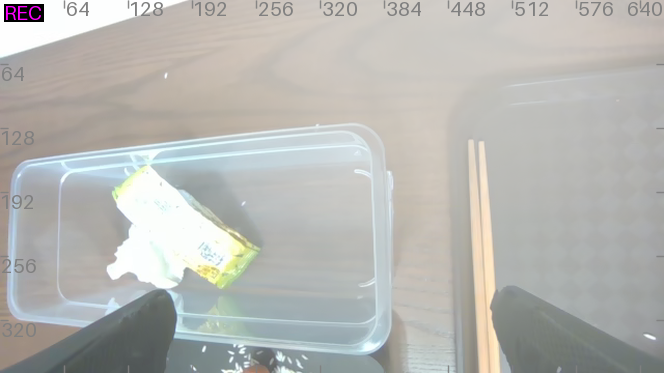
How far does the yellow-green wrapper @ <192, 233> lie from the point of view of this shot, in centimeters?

29.4 cm

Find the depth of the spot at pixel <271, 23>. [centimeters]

33.2 cm

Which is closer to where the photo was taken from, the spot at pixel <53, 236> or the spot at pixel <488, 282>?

the spot at pixel <488, 282>

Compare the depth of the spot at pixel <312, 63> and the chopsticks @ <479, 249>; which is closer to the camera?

the chopsticks @ <479, 249>

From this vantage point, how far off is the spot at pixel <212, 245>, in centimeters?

29.7 cm

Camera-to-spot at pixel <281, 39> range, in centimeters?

32.7 cm

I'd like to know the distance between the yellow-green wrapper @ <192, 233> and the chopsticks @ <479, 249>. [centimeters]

23.8 cm

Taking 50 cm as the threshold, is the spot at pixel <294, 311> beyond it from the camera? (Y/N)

N

